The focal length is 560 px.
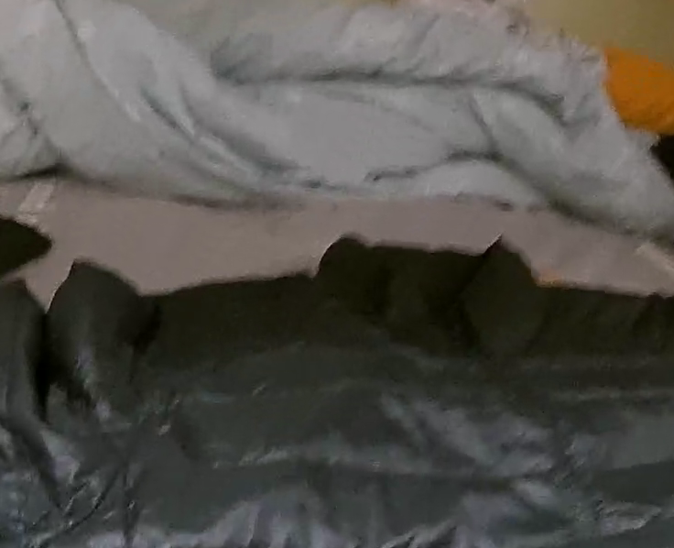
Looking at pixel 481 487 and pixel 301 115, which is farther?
pixel 301 115

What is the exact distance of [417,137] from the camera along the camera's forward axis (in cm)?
66.6

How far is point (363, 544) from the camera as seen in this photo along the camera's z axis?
0.175m

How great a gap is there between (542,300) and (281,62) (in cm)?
40.5

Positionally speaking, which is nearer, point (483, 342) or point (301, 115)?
point (483, 342)

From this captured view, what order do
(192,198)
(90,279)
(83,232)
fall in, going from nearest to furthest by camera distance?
(90,279) < (83,232) < (192,198)

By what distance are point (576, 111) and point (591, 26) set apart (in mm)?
543

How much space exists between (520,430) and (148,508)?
17.7cm

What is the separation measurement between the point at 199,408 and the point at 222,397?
1.4 centimetres

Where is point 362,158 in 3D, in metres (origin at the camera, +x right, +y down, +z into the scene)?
(0.031, -0.128, 0.614)

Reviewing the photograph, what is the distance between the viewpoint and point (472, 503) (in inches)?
7.97

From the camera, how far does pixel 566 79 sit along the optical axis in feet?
2.259

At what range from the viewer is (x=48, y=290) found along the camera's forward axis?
0.352 metres

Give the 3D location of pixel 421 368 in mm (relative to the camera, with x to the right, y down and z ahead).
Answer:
(45, 48, 290)

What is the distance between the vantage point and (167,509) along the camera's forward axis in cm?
16.9

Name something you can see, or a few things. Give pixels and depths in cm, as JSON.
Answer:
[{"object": "pale blue duvet", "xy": [116, 92], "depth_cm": 48.9}]

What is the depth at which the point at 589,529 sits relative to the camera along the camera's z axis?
200mm

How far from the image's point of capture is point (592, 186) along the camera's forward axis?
0.722 meters
